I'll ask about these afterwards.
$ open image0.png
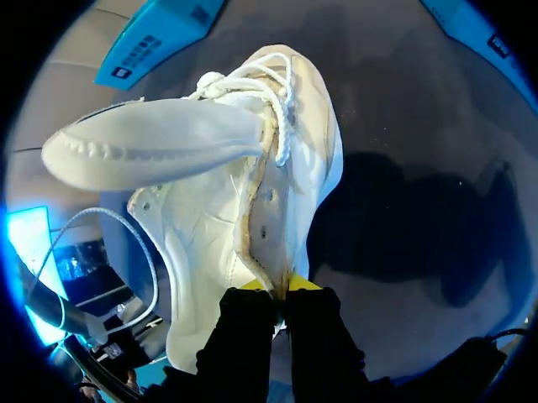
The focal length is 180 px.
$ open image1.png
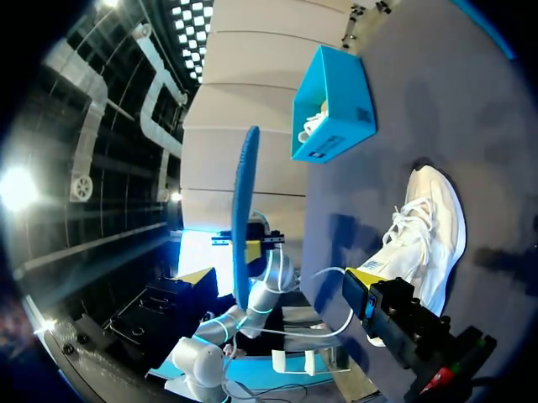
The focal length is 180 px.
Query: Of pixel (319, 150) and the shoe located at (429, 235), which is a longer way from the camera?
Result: pixel (319, 150)
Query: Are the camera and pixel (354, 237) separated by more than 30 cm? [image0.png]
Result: No.
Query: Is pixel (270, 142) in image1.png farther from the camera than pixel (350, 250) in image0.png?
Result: Yes.
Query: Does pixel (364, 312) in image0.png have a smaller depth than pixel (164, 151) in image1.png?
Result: Yes.
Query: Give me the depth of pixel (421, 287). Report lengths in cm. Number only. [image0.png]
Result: 13.6
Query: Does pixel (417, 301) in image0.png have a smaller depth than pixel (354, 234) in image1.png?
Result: Yes.
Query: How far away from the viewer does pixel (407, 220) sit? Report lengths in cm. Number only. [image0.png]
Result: 13.9
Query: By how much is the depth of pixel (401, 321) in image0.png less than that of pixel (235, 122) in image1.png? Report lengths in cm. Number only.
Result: 153.2
